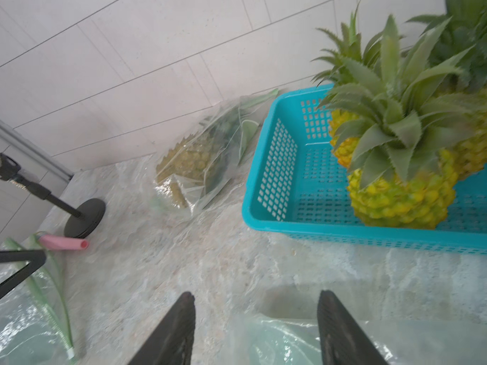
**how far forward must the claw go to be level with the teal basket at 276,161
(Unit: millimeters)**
316 mm

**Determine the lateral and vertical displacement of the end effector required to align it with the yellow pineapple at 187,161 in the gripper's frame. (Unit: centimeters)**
left: 12.6 cm, down: 9.7 cm

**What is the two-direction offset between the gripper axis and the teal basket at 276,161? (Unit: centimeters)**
right: 3.3 cm, down: 9.3 cm

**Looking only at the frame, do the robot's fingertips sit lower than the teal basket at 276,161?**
yes

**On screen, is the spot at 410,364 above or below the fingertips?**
below

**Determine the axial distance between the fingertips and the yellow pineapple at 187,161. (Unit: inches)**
12.7 in

